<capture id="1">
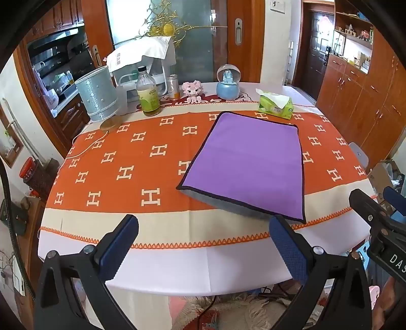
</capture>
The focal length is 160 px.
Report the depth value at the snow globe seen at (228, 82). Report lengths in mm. 557 mm
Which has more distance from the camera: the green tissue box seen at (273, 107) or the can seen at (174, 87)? The can
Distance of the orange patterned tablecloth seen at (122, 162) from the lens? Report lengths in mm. 415 mm
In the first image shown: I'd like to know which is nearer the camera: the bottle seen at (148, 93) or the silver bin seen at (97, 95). The silver bin
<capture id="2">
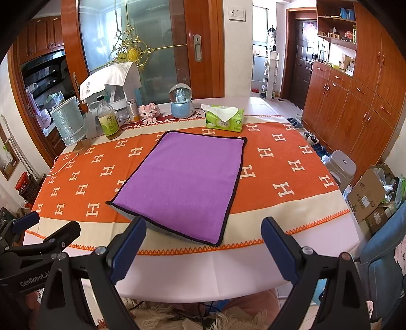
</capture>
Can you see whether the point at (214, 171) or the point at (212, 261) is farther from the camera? The point at (214, 171)
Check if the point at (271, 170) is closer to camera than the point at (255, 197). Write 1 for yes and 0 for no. 0
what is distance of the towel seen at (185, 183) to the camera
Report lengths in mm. 395 mm
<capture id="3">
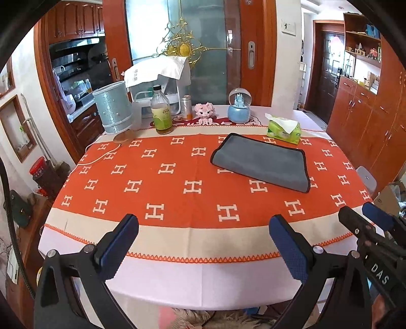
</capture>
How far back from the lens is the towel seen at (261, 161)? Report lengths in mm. 447 mm
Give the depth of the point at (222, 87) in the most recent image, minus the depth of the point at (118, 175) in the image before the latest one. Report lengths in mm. 374 mm
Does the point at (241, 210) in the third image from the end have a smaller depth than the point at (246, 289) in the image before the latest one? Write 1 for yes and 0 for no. 0
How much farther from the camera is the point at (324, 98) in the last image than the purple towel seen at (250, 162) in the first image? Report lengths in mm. 1750 mm
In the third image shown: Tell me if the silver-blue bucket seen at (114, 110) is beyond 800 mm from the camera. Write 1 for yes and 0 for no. 0
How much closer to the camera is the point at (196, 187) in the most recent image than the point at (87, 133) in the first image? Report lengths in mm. 133 mm
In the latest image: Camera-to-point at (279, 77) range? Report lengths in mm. 680 mm
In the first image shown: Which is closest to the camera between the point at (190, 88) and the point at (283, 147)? The point at (283, 147)
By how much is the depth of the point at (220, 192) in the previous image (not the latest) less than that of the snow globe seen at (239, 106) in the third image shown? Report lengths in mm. 237 mm
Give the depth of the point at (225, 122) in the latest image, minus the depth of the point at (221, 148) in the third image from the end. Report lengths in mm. 234 mm
